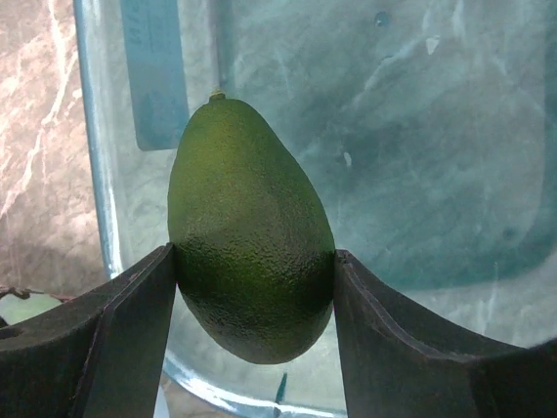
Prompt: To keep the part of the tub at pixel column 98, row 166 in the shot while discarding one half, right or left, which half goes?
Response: right

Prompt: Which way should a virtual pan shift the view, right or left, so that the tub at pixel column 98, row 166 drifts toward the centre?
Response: left

